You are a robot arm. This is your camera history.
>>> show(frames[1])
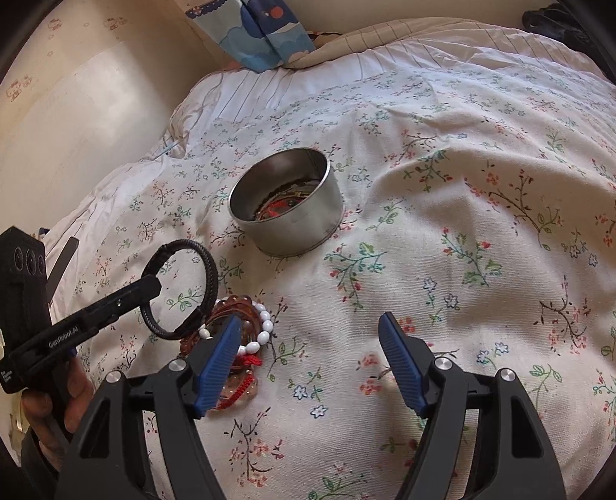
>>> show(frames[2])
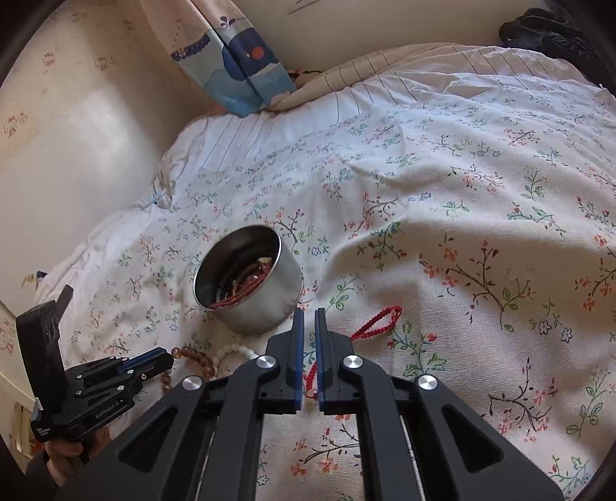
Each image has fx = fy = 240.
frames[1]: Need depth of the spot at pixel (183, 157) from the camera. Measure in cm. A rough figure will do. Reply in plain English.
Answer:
That's 57 centimetres.
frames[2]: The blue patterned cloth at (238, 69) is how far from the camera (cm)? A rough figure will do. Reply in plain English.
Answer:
It's 67 centimetres away.
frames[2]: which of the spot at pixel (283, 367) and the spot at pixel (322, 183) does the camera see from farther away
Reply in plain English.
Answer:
That's the spot at pixel (322, 183).
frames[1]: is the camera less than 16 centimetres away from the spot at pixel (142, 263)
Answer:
no
